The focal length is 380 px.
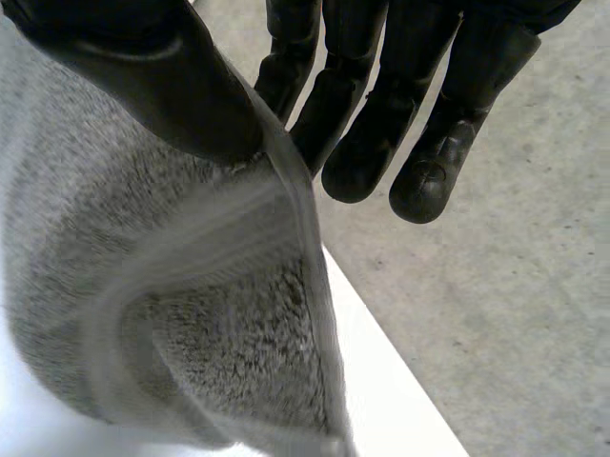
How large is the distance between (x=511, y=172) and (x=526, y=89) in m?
0.135

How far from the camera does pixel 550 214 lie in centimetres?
60.2

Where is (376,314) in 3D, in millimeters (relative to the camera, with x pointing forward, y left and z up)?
(755, -151, -180)

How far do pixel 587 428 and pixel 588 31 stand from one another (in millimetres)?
619

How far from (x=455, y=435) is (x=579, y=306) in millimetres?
323

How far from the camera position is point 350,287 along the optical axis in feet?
2.511

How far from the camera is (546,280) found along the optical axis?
0.609 m

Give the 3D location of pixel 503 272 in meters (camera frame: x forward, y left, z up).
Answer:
(0.639, -0.346, -0.081)

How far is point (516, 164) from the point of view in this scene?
0.621 metres

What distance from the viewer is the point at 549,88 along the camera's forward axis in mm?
592

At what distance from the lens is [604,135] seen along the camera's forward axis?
562 millimetres

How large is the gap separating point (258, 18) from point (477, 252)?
689mm

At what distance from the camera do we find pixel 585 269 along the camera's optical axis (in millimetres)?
583

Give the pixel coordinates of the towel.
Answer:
(172, 314)

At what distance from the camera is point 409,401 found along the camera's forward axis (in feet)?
2.132
